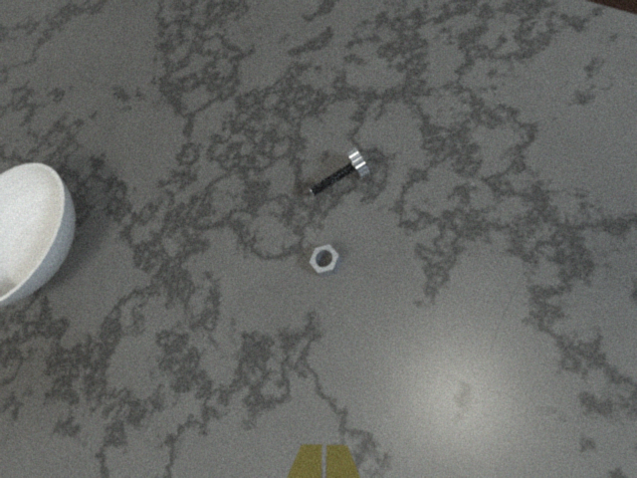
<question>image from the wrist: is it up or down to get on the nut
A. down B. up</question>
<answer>B</answer>
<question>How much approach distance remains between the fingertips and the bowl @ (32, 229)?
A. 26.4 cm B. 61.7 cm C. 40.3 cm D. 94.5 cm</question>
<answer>A</answer>
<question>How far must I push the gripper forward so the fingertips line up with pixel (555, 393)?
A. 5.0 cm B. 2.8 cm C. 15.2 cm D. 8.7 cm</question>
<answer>D</answer>
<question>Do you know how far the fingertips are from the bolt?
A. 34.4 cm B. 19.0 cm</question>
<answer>B</answer>
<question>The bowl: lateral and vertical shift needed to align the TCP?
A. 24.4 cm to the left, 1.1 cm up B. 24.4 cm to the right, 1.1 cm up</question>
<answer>A</answer>
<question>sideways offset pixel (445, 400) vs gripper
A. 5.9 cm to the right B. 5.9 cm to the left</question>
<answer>A</answer>
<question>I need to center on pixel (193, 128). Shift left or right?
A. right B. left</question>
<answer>B</answer>
